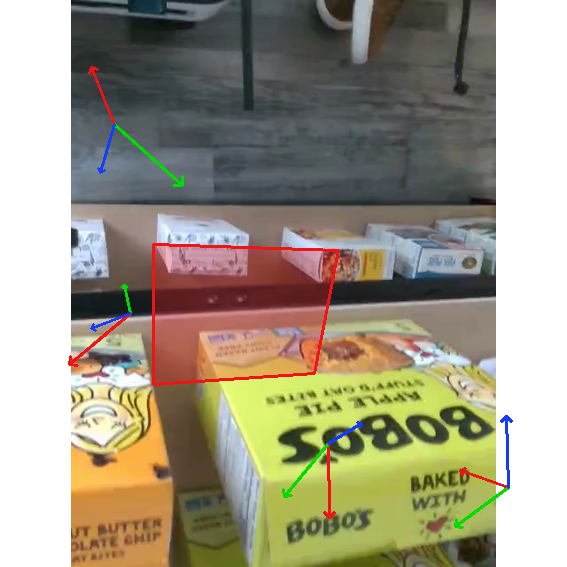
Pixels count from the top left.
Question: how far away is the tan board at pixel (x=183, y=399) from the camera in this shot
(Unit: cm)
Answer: Around 35 centimetres.

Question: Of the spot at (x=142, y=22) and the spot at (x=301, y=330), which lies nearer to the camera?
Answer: The spot at (x=301, y=330).

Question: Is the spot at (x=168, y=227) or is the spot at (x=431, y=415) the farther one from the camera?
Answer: The spot at (x=168, y=227).

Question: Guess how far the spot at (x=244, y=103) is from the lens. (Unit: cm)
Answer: Around 102 centimetres.

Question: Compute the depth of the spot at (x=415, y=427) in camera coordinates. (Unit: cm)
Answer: Around 24 centimetres.

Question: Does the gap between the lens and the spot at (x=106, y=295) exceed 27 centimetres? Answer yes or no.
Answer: Yes.

